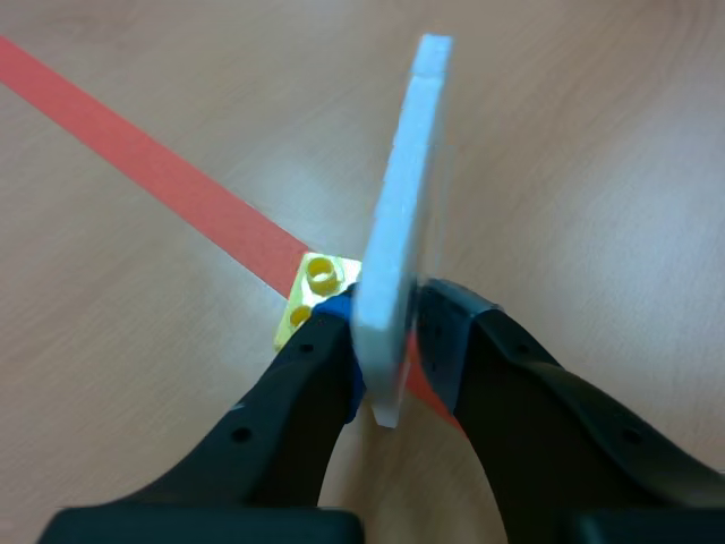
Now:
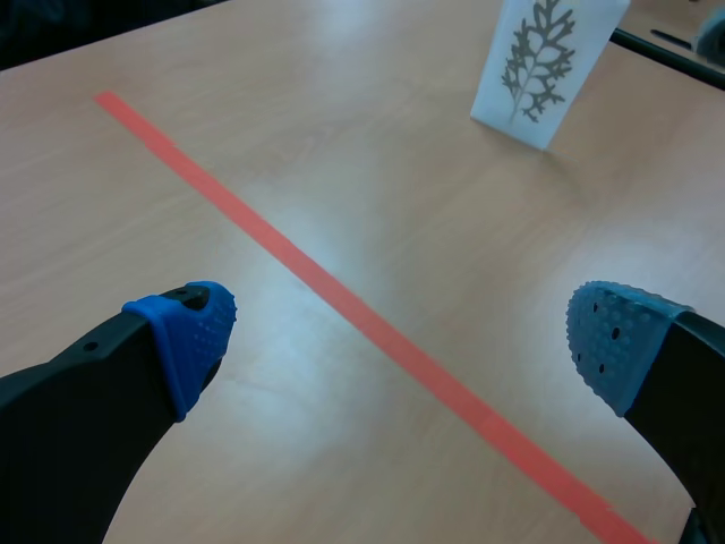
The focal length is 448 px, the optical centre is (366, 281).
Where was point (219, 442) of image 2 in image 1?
out of view
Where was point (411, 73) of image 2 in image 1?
out of view
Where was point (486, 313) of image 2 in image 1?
[525, 214]
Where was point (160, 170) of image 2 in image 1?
out of view
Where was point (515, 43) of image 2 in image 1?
out of view
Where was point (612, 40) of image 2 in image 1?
out of view
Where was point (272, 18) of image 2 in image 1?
out of view
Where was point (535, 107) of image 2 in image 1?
out of view
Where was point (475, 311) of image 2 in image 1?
[501, 212]
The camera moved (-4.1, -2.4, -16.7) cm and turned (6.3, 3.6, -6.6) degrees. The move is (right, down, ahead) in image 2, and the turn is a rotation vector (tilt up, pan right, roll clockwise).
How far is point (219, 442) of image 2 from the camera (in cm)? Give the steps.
Match in image 1: out of view, so can't triangulate
Estimated depth ≈ 26.1 cm
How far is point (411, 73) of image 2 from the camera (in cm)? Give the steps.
Match in image 1: out of view, so can't triangulate
Estimated depth ≈ 50.7 cm
